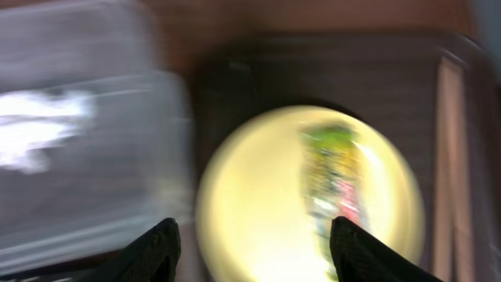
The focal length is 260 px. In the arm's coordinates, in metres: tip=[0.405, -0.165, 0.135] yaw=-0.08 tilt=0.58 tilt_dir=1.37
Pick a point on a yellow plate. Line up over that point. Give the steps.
Yellow plate: at (258, 204)
Going straight down, the gripper lands at: (239, 196)
Gap right in the picture ≈ 0.019 m
Gap up in the picture ≈ -0.008 m
Picture right, in the arm's axes = (cos(yaw), sin(yaw)) = (cos(-0.08), sin(-0.08)) = (0.997, -0.080)
Picture up, in the arm's axes = (-sin(yaw), cos(yaw)) = (0.080, 0.997)
Move = gap right · picture right + gap up · picture up = 0.019 · (0.997, -0.080) + (-0.008) · (0.080, 0.997) = (0.018, -0.009) m
Goal = tip + move = (0.405, -0.165) + (0.018, -0.009) = (0.423, -0.174) m
Length of the move = √(0.018² + (-0.009)²) = 0.02012 m
Lined up before the move (within 0.02 m)? 0.02012 ≥ 0.02, so no
